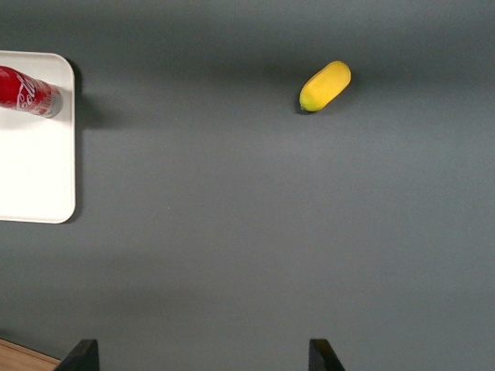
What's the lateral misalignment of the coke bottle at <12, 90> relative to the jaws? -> 25.8 cm left.
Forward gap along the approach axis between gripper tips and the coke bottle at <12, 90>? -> 31.8 cm.
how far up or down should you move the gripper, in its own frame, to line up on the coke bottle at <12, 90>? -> 18.2 cm up.
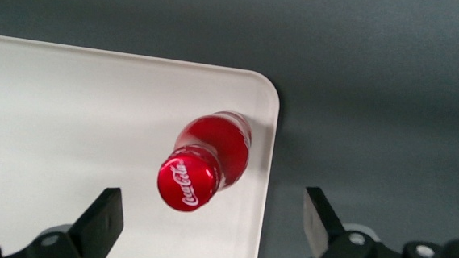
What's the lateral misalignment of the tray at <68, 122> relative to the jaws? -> 16.5 cm left.
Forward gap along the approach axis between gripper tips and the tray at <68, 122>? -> 17.9 cm.
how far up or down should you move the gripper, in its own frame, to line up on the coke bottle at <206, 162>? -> 1.9 cm up.
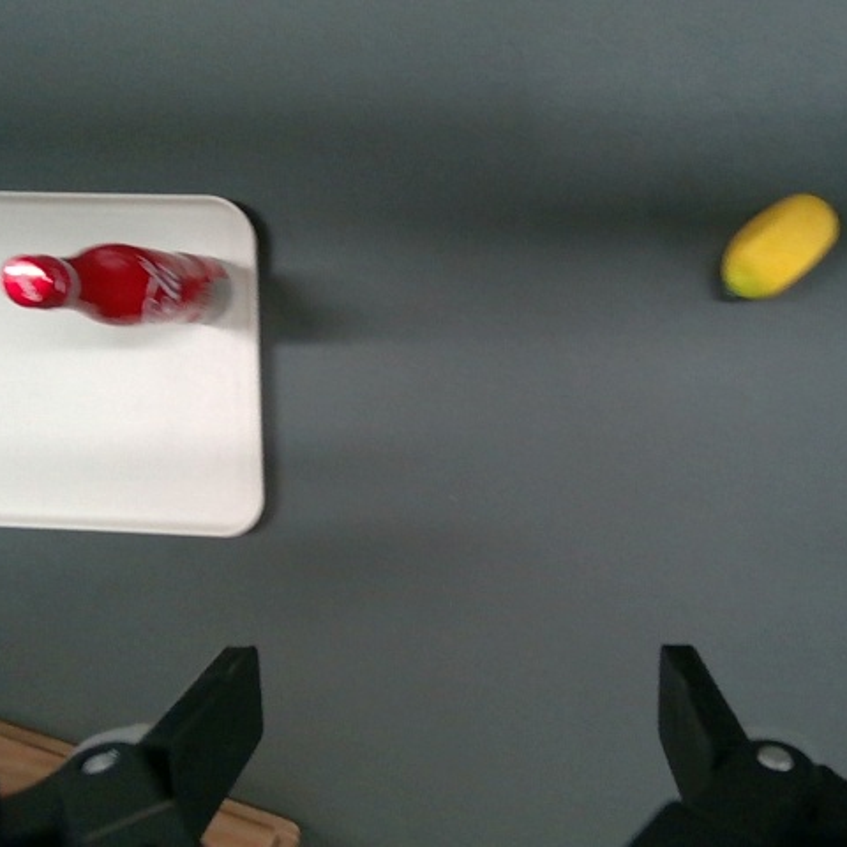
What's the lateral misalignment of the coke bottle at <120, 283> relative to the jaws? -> 21.4 cm left.
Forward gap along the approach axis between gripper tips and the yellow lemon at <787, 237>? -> 32.5 cm.
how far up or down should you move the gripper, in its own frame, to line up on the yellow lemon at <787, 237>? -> 14.0 cm up.
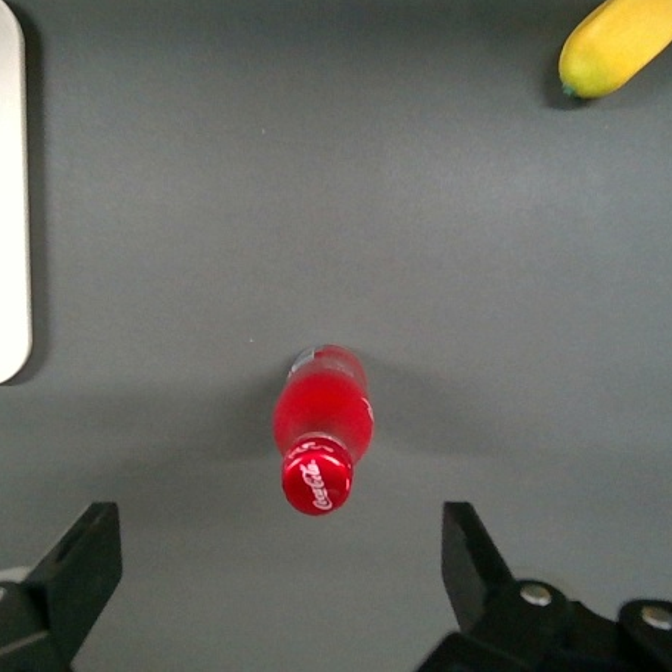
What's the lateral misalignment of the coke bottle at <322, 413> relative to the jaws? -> 1.4 cm right.
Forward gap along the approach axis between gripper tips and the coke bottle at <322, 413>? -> 10.4 cm.
